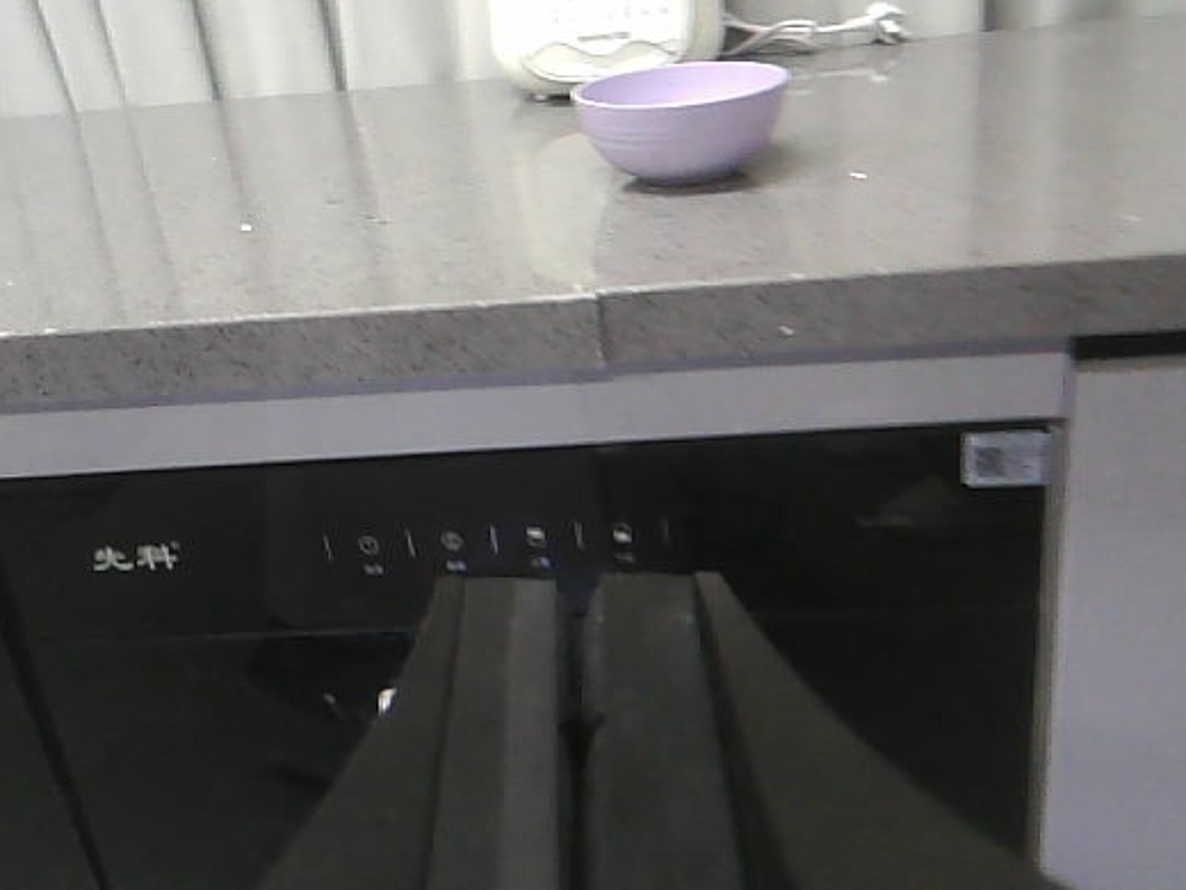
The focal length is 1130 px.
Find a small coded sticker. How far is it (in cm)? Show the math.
Position in the image: (1011, 457)
Opposite edges: (963, 458), (1048, 458)
Size in pixels = 1048 - 963 = 85 px
Actual size ~ 4.2 cm
Depth = focal length * actual size / size in pixels = 1130 * 4.2 / 85 = 55.8 cm
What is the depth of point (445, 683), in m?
0.097
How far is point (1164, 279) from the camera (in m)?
0.529
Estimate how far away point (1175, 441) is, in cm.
57.3
